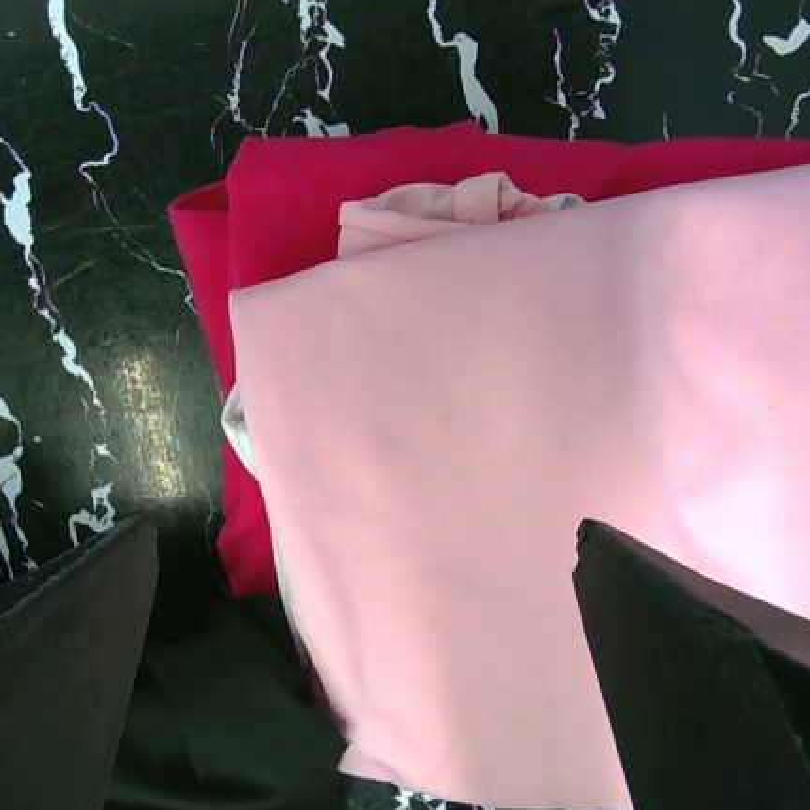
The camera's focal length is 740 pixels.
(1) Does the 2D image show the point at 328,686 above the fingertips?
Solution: No.
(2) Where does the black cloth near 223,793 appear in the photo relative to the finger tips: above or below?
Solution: In the photo, the black cloth near 223,793 is below the finger tips.
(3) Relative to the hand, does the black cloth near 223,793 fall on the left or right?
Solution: That's left.
